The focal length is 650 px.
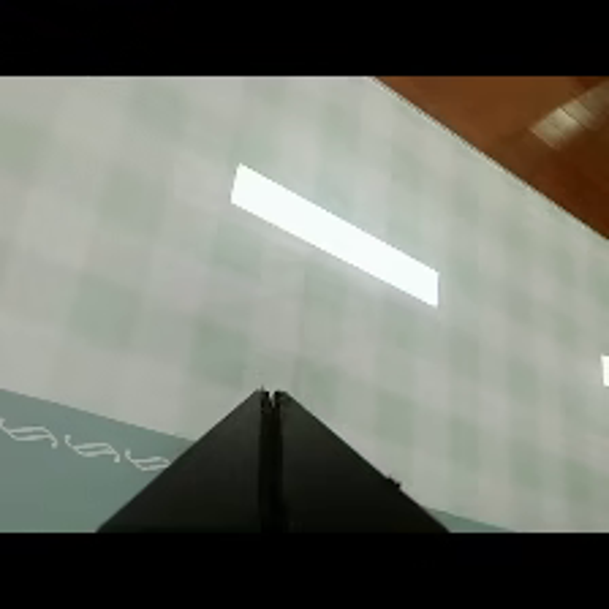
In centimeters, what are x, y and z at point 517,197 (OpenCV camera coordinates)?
(25.2, -12.7, 70.2)

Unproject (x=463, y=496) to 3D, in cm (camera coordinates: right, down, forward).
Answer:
(14.2, 14.3, 51.6)

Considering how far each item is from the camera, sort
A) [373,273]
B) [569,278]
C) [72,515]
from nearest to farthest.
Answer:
[72,515] → [373,273] → [569,278]

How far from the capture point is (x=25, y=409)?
340 mm

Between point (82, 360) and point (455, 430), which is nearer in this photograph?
point (82, 360)

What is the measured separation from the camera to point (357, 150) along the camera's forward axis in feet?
1.842

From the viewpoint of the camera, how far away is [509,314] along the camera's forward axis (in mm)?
629

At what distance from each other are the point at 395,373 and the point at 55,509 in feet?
0.904

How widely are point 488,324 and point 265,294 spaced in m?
0.249

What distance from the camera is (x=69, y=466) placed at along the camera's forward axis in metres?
0.344

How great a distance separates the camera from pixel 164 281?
412 millimetres

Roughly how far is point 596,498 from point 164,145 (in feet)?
1.678

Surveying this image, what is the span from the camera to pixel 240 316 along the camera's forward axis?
1.438 ft

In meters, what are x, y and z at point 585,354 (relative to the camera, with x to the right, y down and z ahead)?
(0.320, 0.042, 0.690)

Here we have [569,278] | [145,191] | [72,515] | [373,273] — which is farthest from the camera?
[569,278]

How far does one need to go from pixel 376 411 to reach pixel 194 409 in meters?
0.153

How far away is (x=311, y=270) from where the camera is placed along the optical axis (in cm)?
48.9

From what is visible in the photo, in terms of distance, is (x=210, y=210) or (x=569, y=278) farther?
(x=569, y=278)

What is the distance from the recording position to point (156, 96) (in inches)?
17.66

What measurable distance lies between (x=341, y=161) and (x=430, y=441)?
239 mm

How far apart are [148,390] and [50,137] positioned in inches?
6.43

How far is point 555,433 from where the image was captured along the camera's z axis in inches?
24.25

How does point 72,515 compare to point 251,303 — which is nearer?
point 72,515
